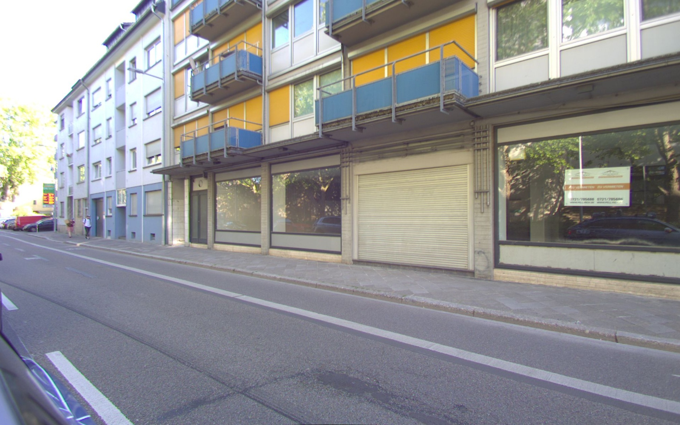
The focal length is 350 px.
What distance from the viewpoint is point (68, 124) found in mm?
34190

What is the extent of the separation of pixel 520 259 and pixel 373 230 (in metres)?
3.85

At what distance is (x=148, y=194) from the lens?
20.8 m

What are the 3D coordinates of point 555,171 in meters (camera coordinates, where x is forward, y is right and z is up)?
(12.32, 7.69, 1.34)

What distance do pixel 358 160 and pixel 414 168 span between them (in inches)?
74.3

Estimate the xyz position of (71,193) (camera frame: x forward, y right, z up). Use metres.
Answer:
(33.04, -24.60, 1.58)

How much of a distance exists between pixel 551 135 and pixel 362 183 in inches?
189

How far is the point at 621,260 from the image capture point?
6.39 m

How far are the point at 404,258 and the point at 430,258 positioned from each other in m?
0.73

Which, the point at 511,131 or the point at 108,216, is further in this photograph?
the point at 108,216

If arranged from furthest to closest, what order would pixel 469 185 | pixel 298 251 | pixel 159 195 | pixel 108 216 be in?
pixel 108 216 > pixel 159 195 > pixel 298 251 > pixel 469 185

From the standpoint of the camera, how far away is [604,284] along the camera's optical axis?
21.4 feet

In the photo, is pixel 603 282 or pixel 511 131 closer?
pixel 603 282

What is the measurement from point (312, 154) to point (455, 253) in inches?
217

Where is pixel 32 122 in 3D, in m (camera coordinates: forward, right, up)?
(75.83, -64.92, 18.64)

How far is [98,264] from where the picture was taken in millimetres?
12375

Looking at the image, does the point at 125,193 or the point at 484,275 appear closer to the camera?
the point at 484,275

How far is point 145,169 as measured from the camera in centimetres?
2083

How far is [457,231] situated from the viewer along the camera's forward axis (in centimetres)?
840

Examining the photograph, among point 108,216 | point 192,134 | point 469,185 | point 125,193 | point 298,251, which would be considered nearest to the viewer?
point 469,185

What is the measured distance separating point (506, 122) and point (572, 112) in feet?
3.96

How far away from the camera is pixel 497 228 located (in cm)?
787

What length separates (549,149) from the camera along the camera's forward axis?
8.40 m
